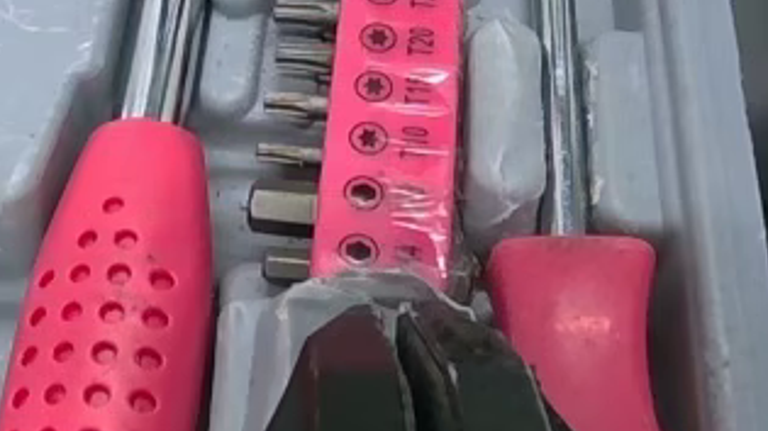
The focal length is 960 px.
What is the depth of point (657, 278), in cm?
11.0
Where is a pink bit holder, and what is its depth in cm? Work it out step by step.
Location: (381, 120)
Edge pixels: (324, 120), (460, 134)
Apparent size = sqrt((460 - 324)^2 + (134 - 120)^2) = 137 px
Actual size ≈ 1.6 cm
Distance from the camera = focal length * actual size / apparent size = 960 * 1.6 / 137 = 11.2 cm
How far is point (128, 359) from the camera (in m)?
0.100
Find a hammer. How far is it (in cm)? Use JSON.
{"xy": [125, 388], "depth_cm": 9.8}
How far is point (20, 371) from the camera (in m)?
0.102
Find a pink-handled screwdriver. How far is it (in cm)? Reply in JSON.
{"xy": [576, 315], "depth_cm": 10.1}
